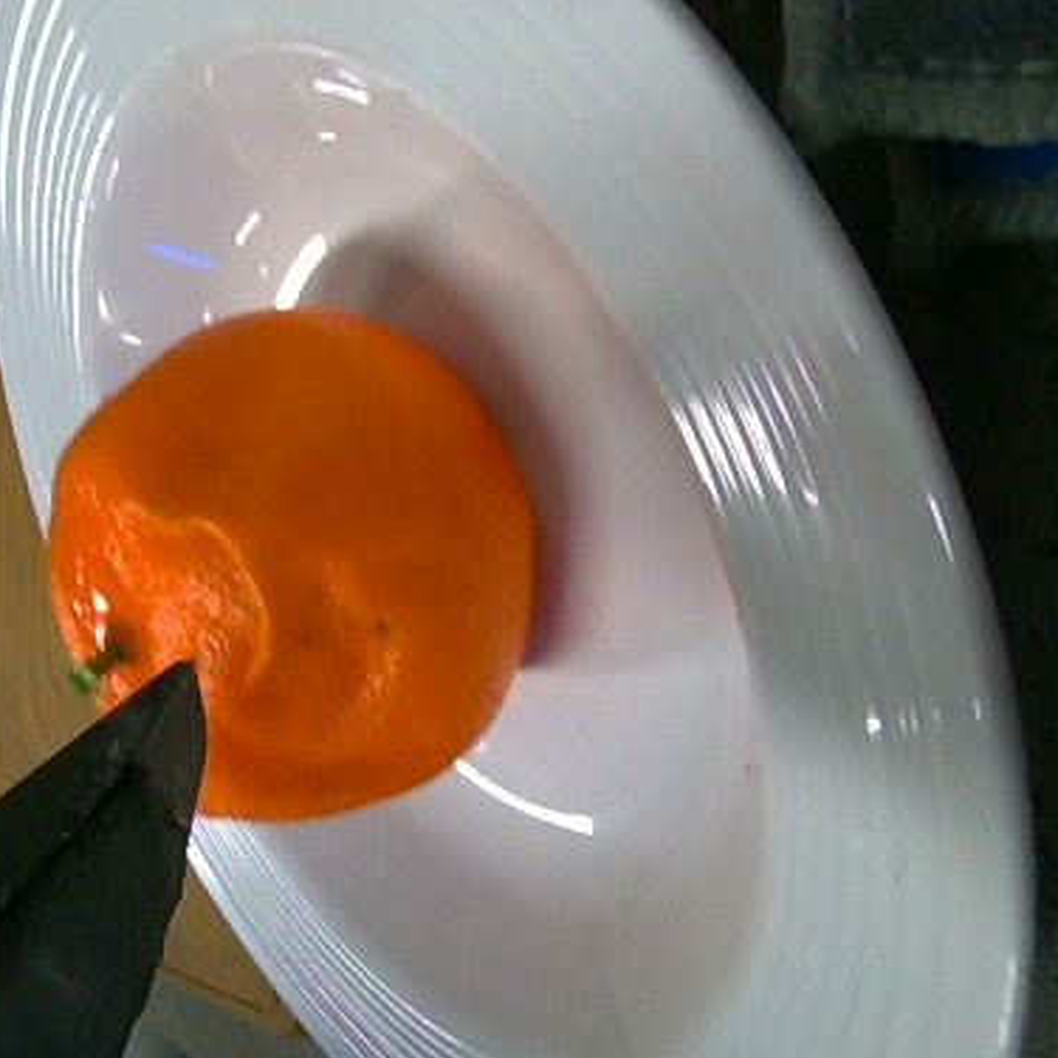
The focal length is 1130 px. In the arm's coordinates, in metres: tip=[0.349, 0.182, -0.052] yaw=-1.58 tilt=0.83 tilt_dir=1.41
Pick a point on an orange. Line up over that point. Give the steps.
Orange: at (294, 509)
Spot straight below the gripper: (752, 623)
Gap right in the image ≈ -0.055 m
Gap up in the image ≈ -0.002 m
Image right, in the arm's axes = (cos(yaw), sin(yaw)) = (cos(-1.58), sin(-1.58)) = (-0.009, -1.000)
Image up, in the arm's axes = (-sin(yaw), cos(yaw)) = (1.000, -0.009)
Move = gap right · image right + gap up · image up = -0.055 · (-0.009, -1.000) + (-0.002) · (1.000, -0.009) = (-0.002, 0.055) m
Target = tip + move = (0.349, 0.182) + (-0.002, 0.055) = (0.347, 0.237) m
Distance to move = √((-0.002)² + 0.055²) = 0.055 m
Lined up before the move (within 0.02 m)? 0.055 ≥ 0.02, so no
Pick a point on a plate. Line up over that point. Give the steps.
Plate: at (325, 57)
Spot straight below the gripper: (752, 623)
Gap right in the image ≈ -0.075 m
Gap up in the image ≈ 0.048 m
Image right, in the arm's axes = (cos(yaw), sin(yaw)) = (cos(-1.58), sin(-1.58)) = (-0.009, -1.000)
Image up, in the arm's axes = (-sin(yaw), cos(yaw)) = (1.000, -0.009)
Move = gap right · image right + gap up · image up = -0.075 · (-0.009, -1.000) + 0.048 · (1.000, -0.009) = (0.049, 0.075) m
Target = tip + move = (0.349, 0.182) + (0.049, 0.075) = (0.398, 0.257) m
Distance to move = √(0.049² + 0.075²) = 0.090 m
Lined up before the move (within 0.02 m)? 0.090 ≥ 0.02, so no
